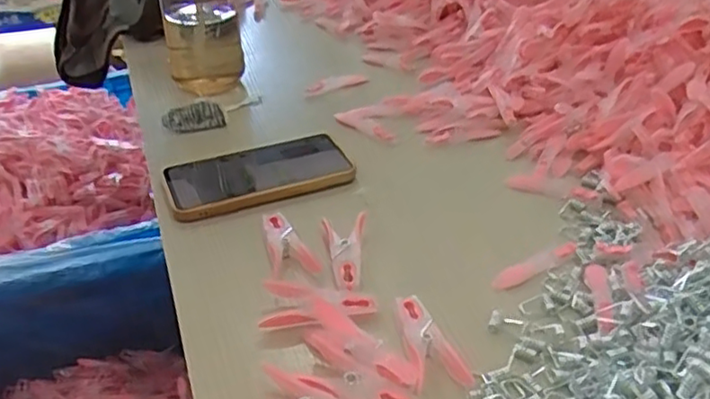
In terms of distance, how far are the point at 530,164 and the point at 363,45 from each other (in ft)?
1.037

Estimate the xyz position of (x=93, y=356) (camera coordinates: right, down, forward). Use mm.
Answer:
(-418, 250, 1026)

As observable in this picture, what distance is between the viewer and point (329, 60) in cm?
76.9

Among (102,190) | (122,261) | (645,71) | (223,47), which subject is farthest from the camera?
(102,190)

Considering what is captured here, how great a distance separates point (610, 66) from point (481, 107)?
5.53 inches

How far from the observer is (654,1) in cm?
69.2

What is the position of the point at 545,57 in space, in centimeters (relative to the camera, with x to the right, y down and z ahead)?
(20.0, -15.0, 67.7)

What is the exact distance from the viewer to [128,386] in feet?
3.267

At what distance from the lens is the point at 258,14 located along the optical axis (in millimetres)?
890

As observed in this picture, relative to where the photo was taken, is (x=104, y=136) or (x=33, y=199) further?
(x=104, y=136)

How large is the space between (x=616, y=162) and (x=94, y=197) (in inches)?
35.23

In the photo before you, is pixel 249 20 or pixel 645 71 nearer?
pixel 645 71

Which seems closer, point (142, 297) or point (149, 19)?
point (149, 19)

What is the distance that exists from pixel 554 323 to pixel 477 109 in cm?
27.3

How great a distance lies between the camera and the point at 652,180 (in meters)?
0.524

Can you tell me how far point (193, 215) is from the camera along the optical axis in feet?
1.658

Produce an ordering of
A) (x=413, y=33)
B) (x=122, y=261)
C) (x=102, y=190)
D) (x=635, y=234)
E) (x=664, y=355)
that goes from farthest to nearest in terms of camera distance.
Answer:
(x=102, y=190) > (x=122, y=261) > (x=413, y=33) > (x=635, y=234) > (x=664, y=355)

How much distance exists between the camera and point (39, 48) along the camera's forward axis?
2.592 m

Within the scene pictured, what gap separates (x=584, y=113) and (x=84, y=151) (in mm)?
902

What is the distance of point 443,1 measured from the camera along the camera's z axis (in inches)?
32.15

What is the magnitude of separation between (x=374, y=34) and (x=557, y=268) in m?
0.455

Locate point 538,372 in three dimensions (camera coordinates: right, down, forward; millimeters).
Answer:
(110, 104, 386)

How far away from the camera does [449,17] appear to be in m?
0.804
